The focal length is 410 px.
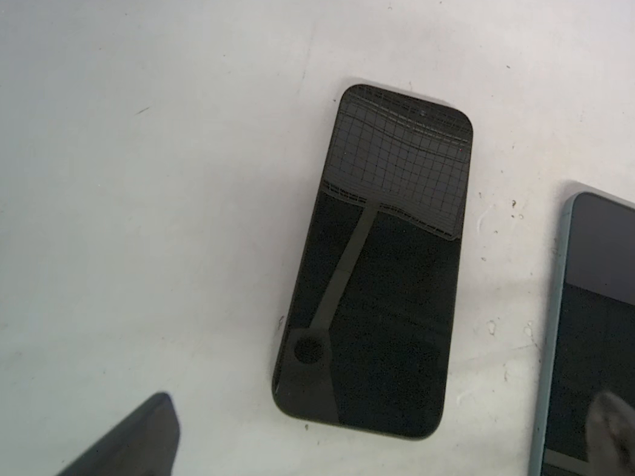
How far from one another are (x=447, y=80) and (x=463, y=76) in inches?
0.42

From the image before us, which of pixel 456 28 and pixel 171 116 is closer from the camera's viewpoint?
pixel 171 116

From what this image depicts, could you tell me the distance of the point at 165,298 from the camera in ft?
0.62

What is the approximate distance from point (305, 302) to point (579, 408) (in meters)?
0.13

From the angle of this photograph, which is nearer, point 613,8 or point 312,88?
point 312,88

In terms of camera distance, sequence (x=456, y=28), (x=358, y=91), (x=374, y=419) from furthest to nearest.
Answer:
(x=456, y=28)
(x=358, y=91)
(x=374, y=419)

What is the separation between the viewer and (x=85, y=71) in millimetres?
213

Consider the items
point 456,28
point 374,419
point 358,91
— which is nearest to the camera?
point 374,419

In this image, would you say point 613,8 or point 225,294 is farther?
point 613,8

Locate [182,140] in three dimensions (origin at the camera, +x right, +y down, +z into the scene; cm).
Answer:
(-6.2, -4.5, 20.6)

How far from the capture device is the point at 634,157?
21.3 centimetres

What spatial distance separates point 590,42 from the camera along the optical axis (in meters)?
0.23

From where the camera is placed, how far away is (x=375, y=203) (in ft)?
0.65

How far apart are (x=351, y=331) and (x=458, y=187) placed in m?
0.09

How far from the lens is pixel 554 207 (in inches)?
8.09

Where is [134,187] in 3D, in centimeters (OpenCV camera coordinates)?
(-8.0, -2.3, 20.0)

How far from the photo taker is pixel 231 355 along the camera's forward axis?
0.607 ft

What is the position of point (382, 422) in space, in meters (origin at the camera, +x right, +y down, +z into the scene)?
(0.028, 0.070, 0.176)

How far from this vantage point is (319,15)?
0.744ft

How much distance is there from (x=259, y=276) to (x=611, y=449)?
14.2 cm

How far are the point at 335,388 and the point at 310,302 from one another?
0.112 feet

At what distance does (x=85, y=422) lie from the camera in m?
0.18

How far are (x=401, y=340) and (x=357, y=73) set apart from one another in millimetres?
133
